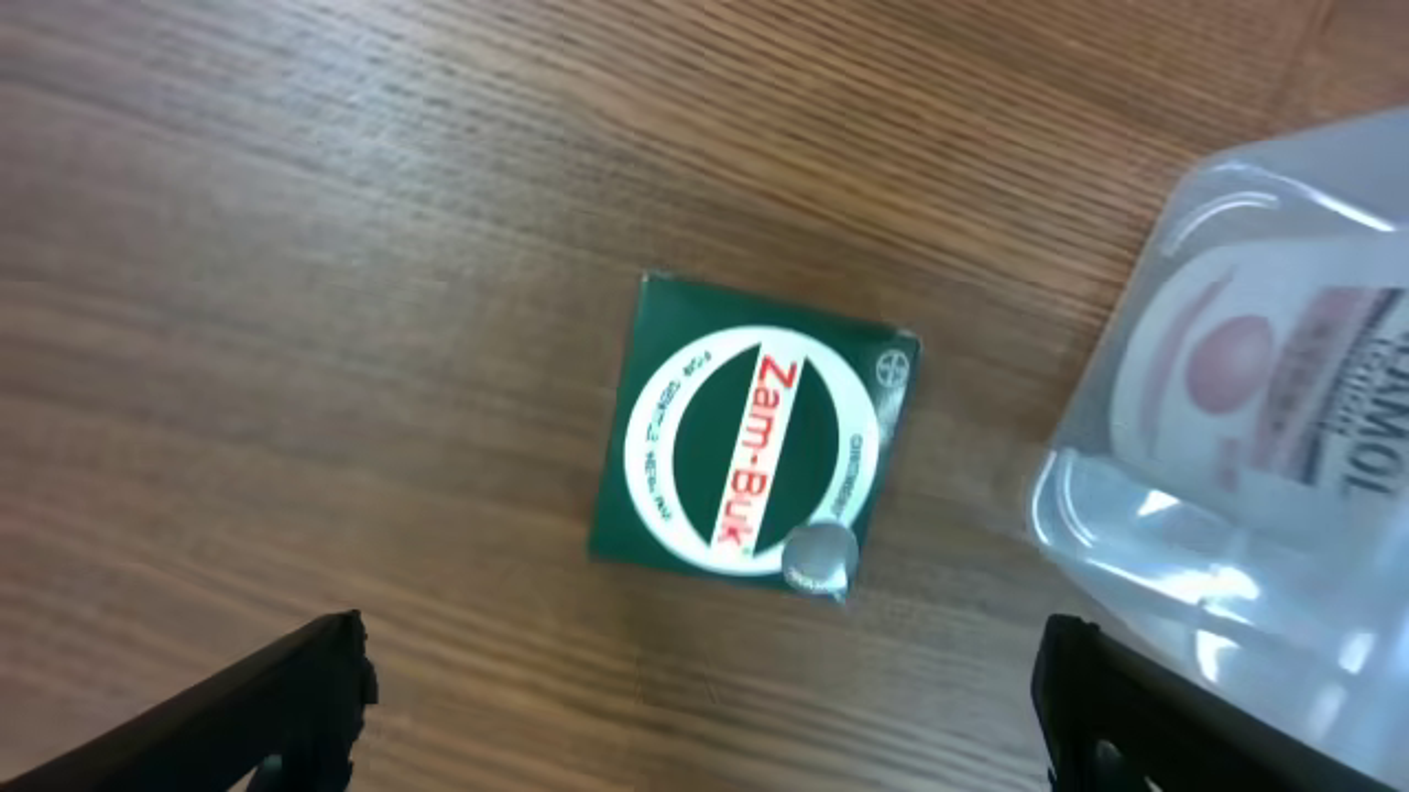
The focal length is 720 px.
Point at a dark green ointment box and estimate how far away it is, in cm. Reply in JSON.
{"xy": [765, 381], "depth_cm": 15.1}
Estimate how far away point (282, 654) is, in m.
0.079
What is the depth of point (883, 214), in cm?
17.3
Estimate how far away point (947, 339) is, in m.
0.180
